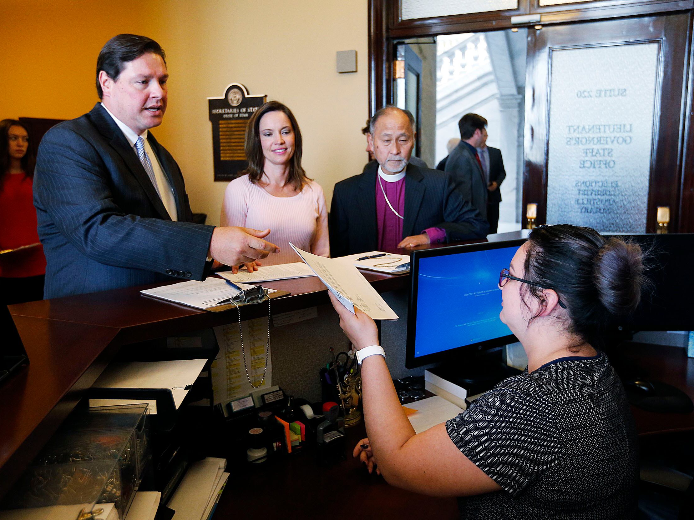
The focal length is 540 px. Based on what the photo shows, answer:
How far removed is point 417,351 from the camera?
1403mm

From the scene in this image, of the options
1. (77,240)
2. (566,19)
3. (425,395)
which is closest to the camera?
(77,240)

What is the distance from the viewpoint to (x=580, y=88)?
327cm

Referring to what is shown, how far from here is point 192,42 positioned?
4.05 metres

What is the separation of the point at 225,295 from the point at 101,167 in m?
0.55

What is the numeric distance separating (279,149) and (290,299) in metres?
1.30

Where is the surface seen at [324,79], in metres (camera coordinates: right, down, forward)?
(-0.15, -1.24, 3.68)

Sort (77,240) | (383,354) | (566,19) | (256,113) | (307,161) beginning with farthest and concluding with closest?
(307,161) → (566,19) → (256,113) → (77,240) → (383,354)

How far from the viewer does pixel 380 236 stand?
2.62m

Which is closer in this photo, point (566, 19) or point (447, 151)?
point (566, 19)

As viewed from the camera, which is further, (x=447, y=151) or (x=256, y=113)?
(x=447, y=151)

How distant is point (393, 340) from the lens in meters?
1.71

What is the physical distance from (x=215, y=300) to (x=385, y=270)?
0.53 meters

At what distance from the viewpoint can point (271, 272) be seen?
4.67 feet

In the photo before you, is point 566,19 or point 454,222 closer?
point 454,222

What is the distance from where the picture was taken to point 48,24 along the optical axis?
4.03 m

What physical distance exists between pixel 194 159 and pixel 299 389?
3.18 metres

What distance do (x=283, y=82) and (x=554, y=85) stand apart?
1.81 metres

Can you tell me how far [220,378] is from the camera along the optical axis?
1326 millimetres

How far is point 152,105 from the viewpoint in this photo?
1.54 meters

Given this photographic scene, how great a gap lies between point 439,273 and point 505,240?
26cm

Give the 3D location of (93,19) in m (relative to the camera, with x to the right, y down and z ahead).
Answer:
(-1.97, -1.87, 4.18)

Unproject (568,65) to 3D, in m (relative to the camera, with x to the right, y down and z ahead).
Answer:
(1.35, -1.18, 3.27)
